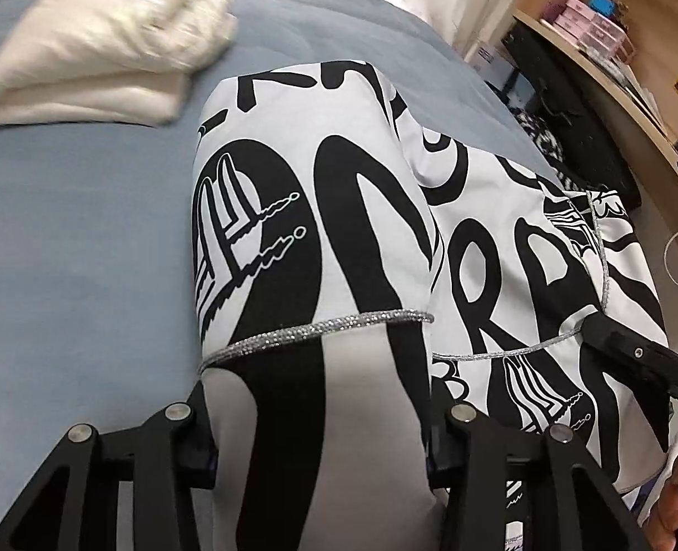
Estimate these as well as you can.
<question>Less than 0.077 m between the lens and pixel 357,102? Answer yes or no.</question>
<answer>No</answer>
<question>which is nearer, pixel 348,476 or pixel 173,84
Tell me briefly.</question>
<answer>Should be pixel 348,476.</answer>
<question>is pixel 406,411 nearer to camera compared to pixel 59,257
Answer yes or no.</question>
<answer>Yes</answer>
<question>What is the depth value of pixel 351,416? Tell me briefly.</question>
<answer>Around 0.069 m.</answer>
<question>Next, the distance between pixel 351,416 and pixel 59,257. Tell me briefly.</question>
<answer>It comes to 0.177 m.</answer>
<question>Find out if pixel 404,401 is farther than 0.14 m from the camera
Answer yes or no.</question>
<answer>No</answer>
